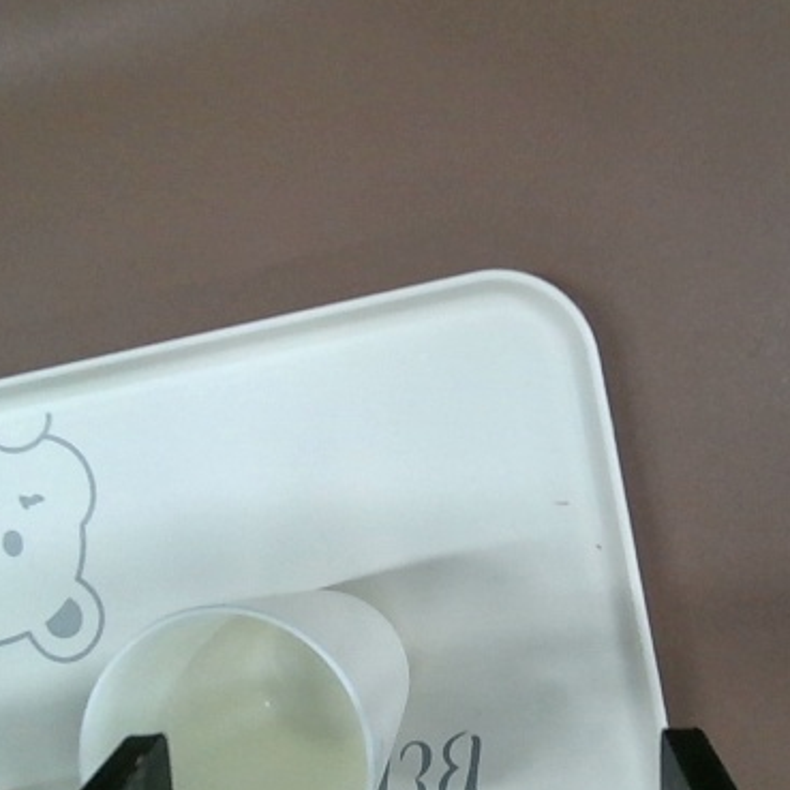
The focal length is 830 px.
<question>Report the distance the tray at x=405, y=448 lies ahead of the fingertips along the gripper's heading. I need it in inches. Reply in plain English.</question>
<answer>Depth-wise, along the approach, the tray at x=405, y=448 lies in front of the fingers by 4.9 inches.</answer>
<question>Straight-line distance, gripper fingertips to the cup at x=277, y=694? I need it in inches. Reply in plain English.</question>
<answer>Straight-line range from the fingertips to the cup at x=277, y=694: 5.4 inches.</answer>
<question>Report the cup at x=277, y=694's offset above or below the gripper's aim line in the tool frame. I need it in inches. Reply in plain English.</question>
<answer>For the arm to point straight at the cup at x=277, y=694, its up/down shift in the gripper's frame is 1.6 inches down.</answer>
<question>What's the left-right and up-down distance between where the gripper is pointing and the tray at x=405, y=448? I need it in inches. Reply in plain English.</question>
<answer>The sideways and vertical offset from the gripper's axis to the tray at x=405, y=448 is 0.4 inches to the left and 1.7 inches up.</answer>
